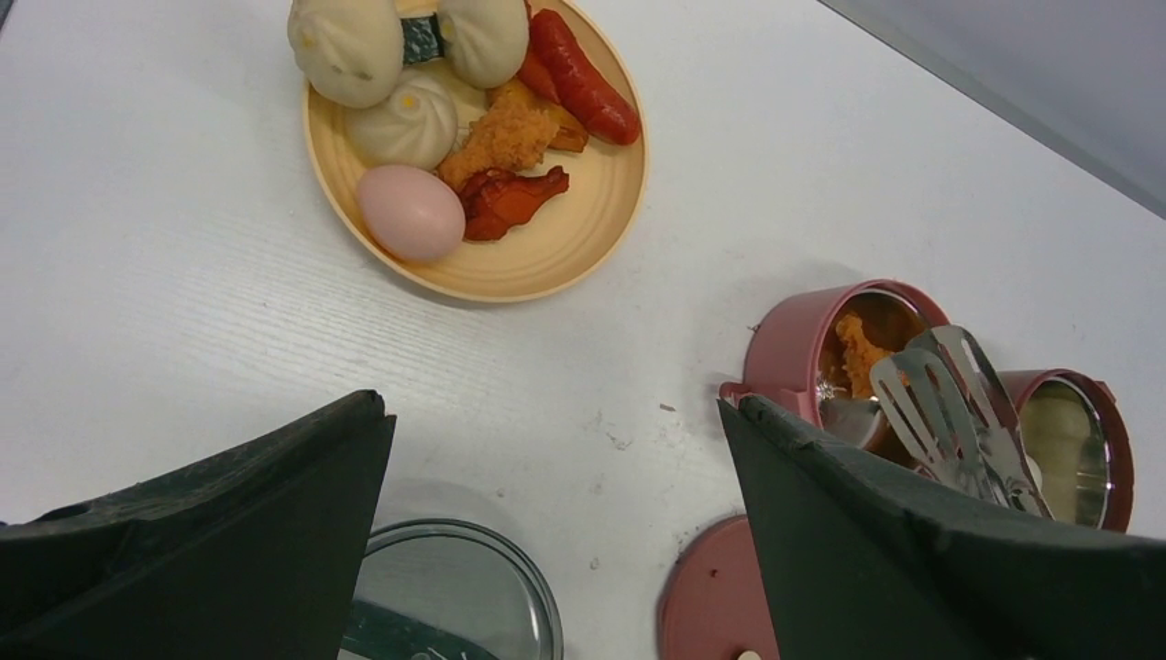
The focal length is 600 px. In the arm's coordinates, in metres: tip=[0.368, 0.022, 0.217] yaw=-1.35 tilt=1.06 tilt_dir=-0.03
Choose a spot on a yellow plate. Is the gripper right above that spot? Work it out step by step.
Yellow plate: at (516, 268)
Going straight down, the gripper lands at: (429, 405)
Error right in the image ≈ 0.046 m
Error up in the image ≈ 0.083 m
Image right, in the arm's axes = (cos(yaw), sin(yaw)) = (cos(-1.35), sin(-1.35)) = (0.219, -0.976)
Image up, in the arm's axes = (-sin(yaw), cos(yaw)) = (0.976, 0.219)
Move = error right × image right + error up × image up = 0.046 × (0.219, -0.976) + 0.083 × (0.976, 0.219) = (0.091, -0.027) m
Target = tip + move = (0.368, 0.022) + (0.091, -0.027) = (0.459, -0.005) m
Length of the move = √(0.091² + (-0.027)²) = 0.095 m
Lined up (within 0.02 m)? 0.095 ≥ 0.02, so no
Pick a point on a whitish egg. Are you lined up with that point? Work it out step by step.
Whitish egg: at (410, 206)
Going straight down, the gripper lands at: (429, 405)
Error right in the image ≈ -0.021 m
Error up in the image ≈ 0.100 m
Image right, in the arm's axes = (cos(yaw), sin(yaw)) = (cos(-1.35), sin(-1.35)) = (0.219, -0.976)
Image up, in the arm's axes = (-sin(yaw), cos(yaw)) = (0.976, 0.219)
Move = error right × image right + error up × image up = -0.021 × (0.219, -0.976) + 0.100 × (0.976, 0.219) = (0.093, 0.042) m
Target = tip + move = (0.368, 0.022) + (0.093, 0.042) = (0.461, 0.064) m
Length of the move = √(0.093² + 0.042²) = 0.102 m
Lined up (within 0.02 m)? 0.102 ≥ 0.02, so no
